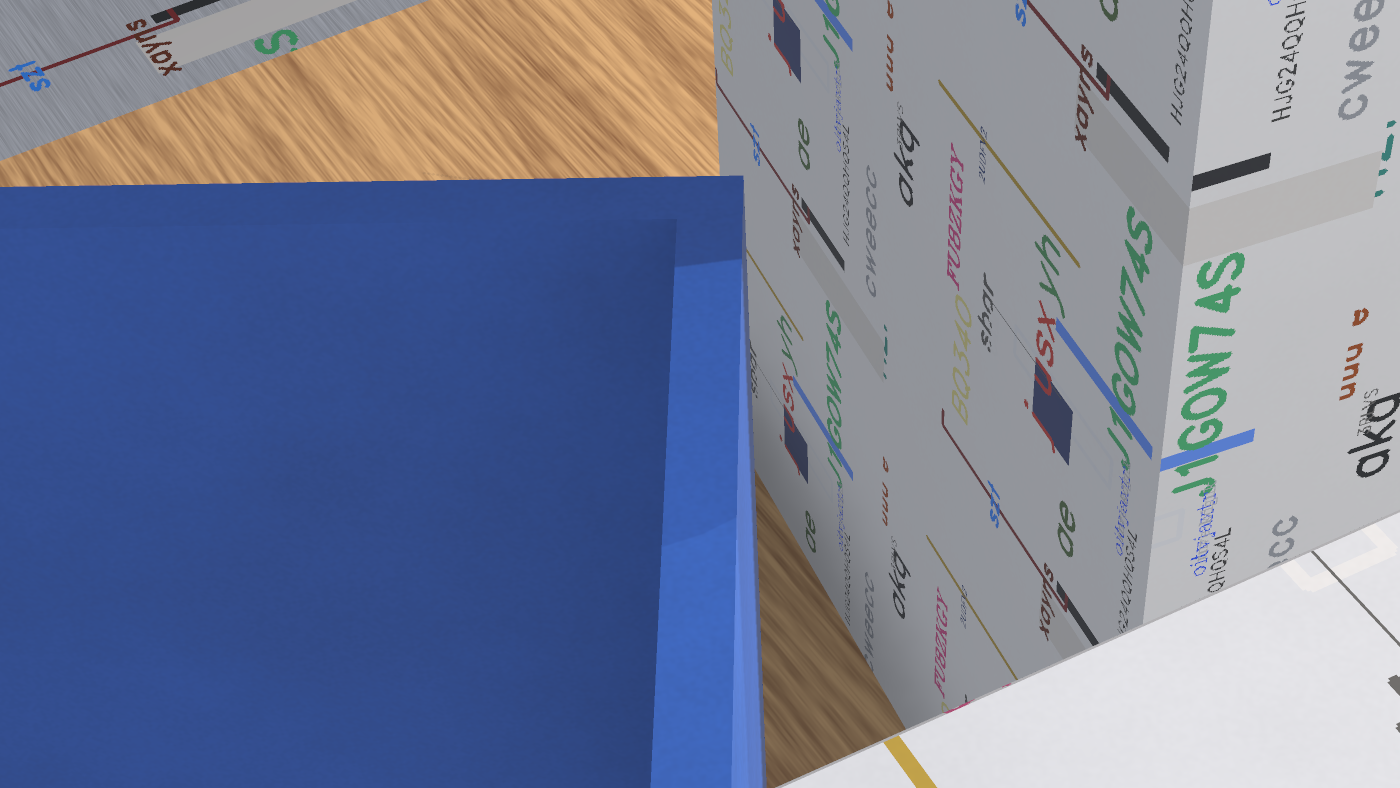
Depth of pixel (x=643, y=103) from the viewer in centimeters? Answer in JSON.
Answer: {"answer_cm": 58.3}
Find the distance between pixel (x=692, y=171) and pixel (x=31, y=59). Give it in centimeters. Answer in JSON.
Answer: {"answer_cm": 112.5}
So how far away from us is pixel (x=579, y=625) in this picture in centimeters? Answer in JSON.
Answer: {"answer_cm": 34.3}
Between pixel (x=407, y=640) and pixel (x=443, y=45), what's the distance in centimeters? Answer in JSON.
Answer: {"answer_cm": 27.7}
